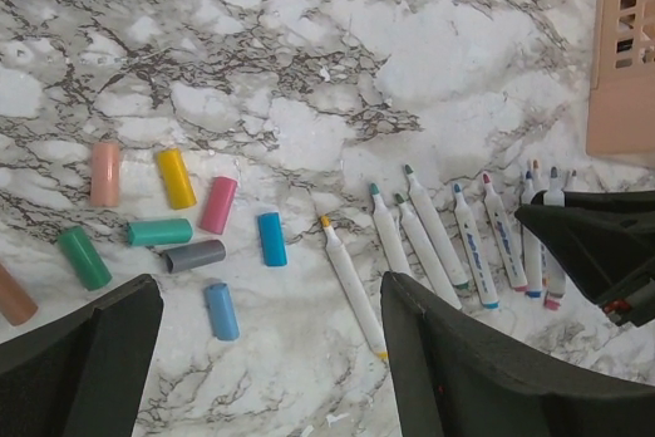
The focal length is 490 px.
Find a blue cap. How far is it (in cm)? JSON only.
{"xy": [217, 294], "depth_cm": 26.6}
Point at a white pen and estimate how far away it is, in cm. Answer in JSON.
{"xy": [468, 229], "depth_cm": 37.7}
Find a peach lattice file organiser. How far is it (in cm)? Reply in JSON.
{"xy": [638, 124], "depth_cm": 44.1}
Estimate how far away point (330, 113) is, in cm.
30.9
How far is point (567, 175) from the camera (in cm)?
46.3
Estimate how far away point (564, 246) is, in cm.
33.2
